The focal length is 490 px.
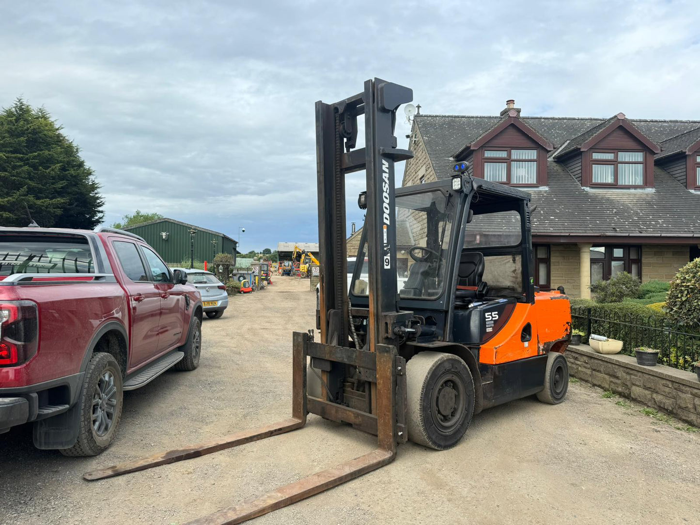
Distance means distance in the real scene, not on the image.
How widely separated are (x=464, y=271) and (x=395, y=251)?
152cm

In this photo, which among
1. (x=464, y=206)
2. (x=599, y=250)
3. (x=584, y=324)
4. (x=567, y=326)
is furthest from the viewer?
(x=599, y=250)

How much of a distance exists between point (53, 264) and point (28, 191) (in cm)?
2898

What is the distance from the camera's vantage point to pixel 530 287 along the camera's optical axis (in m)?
5.64

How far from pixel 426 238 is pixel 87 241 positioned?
3.42m

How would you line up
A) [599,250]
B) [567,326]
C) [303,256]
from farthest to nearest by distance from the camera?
[303,256]
[599,250]
[567,326]

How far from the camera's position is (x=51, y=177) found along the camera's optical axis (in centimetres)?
2984

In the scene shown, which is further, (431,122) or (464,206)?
(431,122)

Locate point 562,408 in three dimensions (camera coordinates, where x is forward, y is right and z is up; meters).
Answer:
(6.12, 2.64, -1.81)

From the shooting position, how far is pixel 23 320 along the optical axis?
334 centimetres

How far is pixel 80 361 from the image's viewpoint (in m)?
3.89

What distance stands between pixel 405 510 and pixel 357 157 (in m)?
3.01

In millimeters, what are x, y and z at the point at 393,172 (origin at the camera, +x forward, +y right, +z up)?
(4559, 398, 831)

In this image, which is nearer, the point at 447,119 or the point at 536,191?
the point at 536,191

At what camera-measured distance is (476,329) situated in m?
4.90

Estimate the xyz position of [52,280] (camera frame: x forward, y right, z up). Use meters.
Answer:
(3.76, -2.27, -0.14)

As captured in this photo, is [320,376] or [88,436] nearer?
[88,436]

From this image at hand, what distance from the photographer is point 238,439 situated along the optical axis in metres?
4.46

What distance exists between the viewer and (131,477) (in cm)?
379

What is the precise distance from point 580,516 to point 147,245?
5591 millimetres

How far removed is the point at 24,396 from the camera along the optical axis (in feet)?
11.1

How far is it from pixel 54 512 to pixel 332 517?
1863 mm

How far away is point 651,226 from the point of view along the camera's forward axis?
49.3 ft
